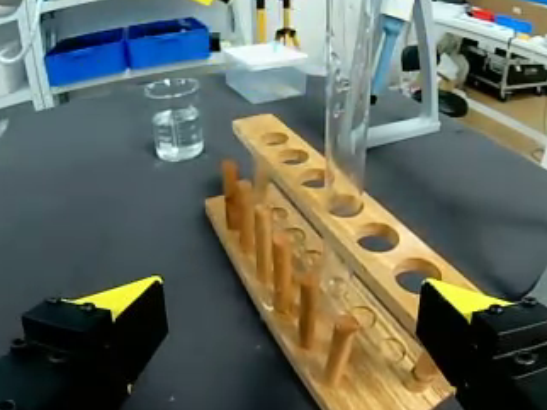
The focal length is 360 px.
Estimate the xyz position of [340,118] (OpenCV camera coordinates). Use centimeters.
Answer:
(2.9, -3.8, 15.2)

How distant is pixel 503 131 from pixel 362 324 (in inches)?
102.09

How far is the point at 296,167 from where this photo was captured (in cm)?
22.5

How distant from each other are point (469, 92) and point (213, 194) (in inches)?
125.49

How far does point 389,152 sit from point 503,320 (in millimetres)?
364

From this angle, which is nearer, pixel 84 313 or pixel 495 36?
pixel 84 313

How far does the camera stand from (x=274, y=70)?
528 mm

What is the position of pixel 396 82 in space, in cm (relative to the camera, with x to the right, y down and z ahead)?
(104.7, -102.5, 279.3)

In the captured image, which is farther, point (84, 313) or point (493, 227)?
point (493, 227)

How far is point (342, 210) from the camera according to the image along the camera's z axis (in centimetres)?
18.6

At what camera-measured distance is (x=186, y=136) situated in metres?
0.392

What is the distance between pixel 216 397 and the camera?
187 millimetres

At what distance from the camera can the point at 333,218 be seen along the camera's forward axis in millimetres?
184

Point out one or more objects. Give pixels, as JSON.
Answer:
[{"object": "wooden rack", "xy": [330, 324]}]

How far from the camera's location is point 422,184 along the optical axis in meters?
0.352

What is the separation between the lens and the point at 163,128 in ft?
1.247

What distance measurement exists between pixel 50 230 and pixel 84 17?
2.103m

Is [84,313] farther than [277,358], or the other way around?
[277,358]
